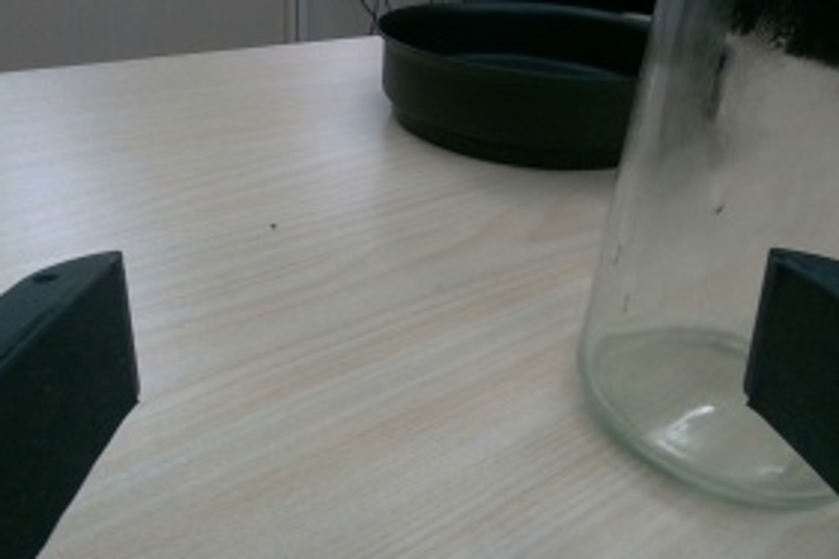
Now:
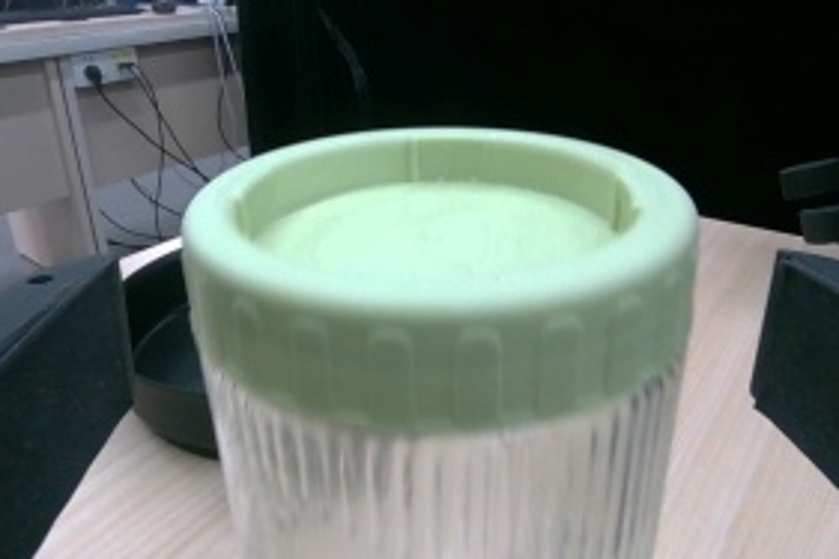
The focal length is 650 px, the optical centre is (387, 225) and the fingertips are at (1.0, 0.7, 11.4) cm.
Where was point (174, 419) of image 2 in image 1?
[442, 102]
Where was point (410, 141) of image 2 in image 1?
out of view
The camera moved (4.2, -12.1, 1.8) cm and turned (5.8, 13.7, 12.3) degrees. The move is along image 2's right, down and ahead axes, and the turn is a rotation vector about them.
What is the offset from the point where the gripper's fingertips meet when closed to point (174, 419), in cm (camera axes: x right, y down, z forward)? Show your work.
In image 1: (442, 102)
Lens distortion: small
Without the rotation = (442, 102) rotated by (-5.8, -13.7, -12.3) degrees = (266, 176)
Disparity in y = 176 − 419 = -243 px
Pixels from centre = 176 − 225 = -49 px
Depth = (focal length × move down − pixels from centre × move ahead) ÷ disparity = (650 × (-12.1) − (-49) × 1.8) ÷ (-243) = (-7865 − (-88.2)) ÷ (-243) = -7776.8 ÷ (-243) = 32.0 cm
Right of the camera = (x − centre x) × depth ÷ focal length = (174 − 387) × 32.0 ÷ 650 = -10.5 cm
Down from the camera = (y − centre y) × depth ÷ focal length = (419 − 225) × 32.0 ÷ 650 = 9.6 cm
From the fingertips = (right, down, depth) − fingertips = (-10.5, 9.6, 32.0) − (1.0, 0.7, 11.4) = (-11.5, 8.9, 20.6) cm
Between the fingers? no
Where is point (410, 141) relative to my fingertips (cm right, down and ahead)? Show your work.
In image 1: out of view, so can't triangulate
Estimated depth ≈ 13.5 cm
Right of the camera = (x − centre x) × depth ÷ focal length = (410 − 387) × 13.5 ÷ 650 = 0.5 cm
Down from the camera = (y − centre y) × depth ÷ focal length = (141 − 225) × 13.5 ÷ 650 = -1.7 cm
From the fingertips = (right, down, depth) − fingertips = (0.5, -1.7, 13.5) − (1.0, 0.7, 11.4) = (-0.5, -2.4, 2.1) cm
Between the fingers? no
